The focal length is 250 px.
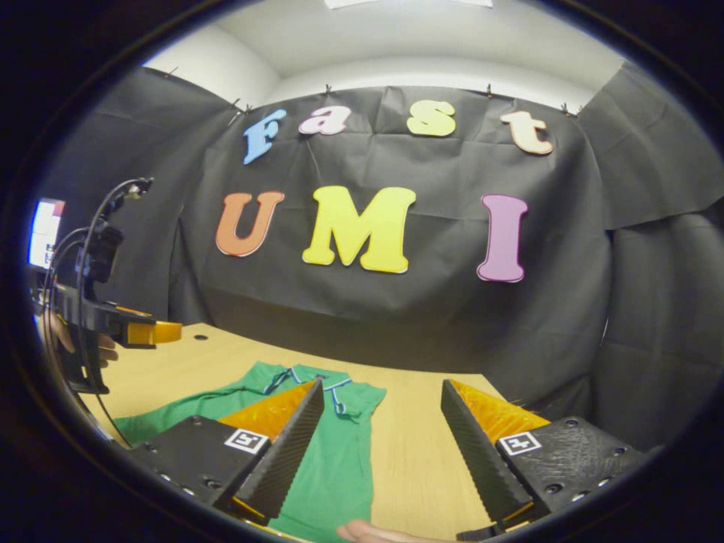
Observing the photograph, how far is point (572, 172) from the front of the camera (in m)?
0.567

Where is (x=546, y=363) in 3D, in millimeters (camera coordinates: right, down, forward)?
(587, 337, 555)

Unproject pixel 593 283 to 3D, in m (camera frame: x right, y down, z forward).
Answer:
(0.758, 0.040, 0.518)

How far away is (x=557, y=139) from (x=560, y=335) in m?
0.885

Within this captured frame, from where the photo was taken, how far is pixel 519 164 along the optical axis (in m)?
0.648

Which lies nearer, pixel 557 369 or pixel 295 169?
pixel 557 369

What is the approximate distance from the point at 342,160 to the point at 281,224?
356mm

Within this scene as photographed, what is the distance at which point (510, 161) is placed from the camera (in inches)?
26.11

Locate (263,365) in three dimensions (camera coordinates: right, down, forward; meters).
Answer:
(-0.298, 0.308, 0.620)

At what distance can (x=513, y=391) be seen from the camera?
0.595 m

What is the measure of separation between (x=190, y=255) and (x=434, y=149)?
3.693 ft

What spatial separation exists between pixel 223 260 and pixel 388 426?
2.855 ft

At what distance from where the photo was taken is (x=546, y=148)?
0.609 metres

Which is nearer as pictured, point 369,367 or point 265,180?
point 369,367

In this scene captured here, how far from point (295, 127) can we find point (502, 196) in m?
0.962

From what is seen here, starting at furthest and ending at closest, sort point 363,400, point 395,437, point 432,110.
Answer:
point 432,110 → point 363,400 → point 395,437

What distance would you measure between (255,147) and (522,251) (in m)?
1.238

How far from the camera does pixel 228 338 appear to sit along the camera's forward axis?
0.788 m

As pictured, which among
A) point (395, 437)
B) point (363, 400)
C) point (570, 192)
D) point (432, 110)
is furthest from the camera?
point (432, 110)

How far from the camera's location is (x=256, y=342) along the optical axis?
0.817 meters

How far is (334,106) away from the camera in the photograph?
0.898 m

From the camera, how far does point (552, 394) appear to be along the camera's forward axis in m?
0.519

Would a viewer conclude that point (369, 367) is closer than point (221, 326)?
Yes
